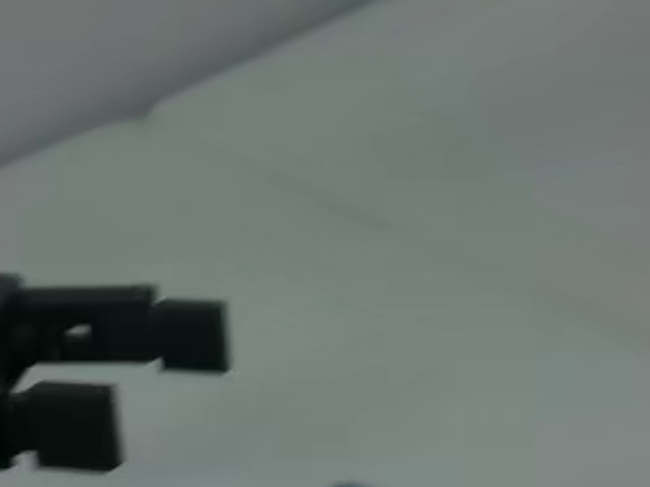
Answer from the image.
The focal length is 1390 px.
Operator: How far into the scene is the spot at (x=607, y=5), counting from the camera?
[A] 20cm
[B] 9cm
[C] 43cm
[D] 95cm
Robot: [D] 95cm
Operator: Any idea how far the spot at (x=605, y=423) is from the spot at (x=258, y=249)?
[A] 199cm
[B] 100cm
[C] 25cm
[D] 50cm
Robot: [C] 25cm
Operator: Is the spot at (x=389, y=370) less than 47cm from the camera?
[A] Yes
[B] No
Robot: [B] No
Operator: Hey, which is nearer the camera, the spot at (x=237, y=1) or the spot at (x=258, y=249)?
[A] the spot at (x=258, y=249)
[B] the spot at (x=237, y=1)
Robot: [A] the spot at (x=258, y=249)
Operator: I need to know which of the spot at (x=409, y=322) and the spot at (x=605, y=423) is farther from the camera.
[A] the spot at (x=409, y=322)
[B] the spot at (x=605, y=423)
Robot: [A] the spot at (x=409, y=322)
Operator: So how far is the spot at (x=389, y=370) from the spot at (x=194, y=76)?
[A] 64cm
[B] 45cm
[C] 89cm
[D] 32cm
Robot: [B] 45cm
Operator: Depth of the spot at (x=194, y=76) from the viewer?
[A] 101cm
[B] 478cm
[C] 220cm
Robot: [A] 101cm
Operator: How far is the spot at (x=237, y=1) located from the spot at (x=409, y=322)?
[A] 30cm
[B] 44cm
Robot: [B] 44cm
